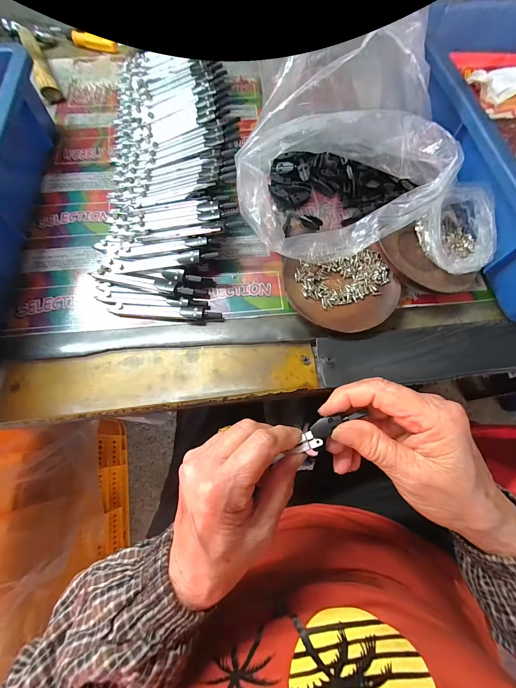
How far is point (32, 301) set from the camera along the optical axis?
0.923 ft

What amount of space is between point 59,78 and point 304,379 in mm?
554

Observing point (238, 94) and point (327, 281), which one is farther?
point (238, 94)

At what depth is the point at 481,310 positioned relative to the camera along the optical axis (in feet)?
0.93

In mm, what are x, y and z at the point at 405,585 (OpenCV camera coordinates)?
(127, 209, 238)

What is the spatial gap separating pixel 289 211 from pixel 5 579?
2.014 feet

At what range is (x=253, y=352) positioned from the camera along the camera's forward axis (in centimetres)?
26.5

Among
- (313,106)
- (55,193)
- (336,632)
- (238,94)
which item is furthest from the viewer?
(238,94)

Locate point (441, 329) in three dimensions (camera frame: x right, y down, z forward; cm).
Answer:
(17.7, -1.4, 26.6)

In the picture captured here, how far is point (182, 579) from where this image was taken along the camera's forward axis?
0.528ft

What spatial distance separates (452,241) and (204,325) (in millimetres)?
281

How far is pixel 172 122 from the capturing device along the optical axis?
12.92 inches

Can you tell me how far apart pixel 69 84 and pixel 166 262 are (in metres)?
0.37

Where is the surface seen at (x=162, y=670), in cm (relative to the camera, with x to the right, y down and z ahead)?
(-5.5, 18.6, 15.7)

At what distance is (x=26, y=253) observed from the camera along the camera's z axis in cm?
29.7

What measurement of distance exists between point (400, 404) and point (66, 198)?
1.341ft

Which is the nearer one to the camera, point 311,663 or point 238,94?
point 311,663

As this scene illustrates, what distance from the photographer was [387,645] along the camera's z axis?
0.576 ft

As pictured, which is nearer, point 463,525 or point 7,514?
point 463,525

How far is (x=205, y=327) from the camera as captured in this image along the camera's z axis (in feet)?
0.90

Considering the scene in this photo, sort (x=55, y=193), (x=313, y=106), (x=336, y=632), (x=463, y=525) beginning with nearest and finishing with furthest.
(x=463, y=525) → (x=336, y=632) → (x=313, y=106) → (x=55, y=193)

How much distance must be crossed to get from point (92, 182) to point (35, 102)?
96mm

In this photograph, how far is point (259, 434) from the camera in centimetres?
17.3
